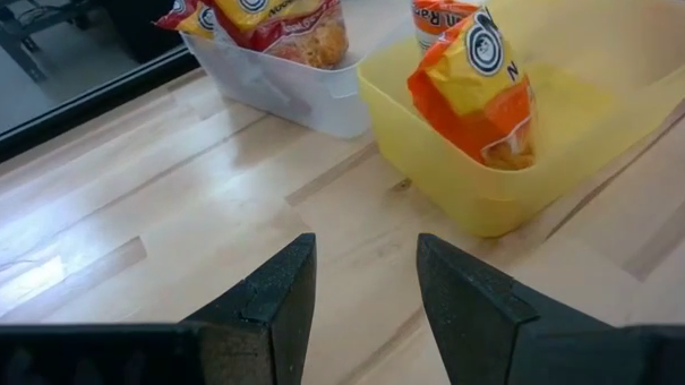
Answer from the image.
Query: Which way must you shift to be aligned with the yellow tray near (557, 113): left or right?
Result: right
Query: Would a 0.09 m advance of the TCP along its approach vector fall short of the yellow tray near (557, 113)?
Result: yep
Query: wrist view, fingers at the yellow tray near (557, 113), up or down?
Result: up
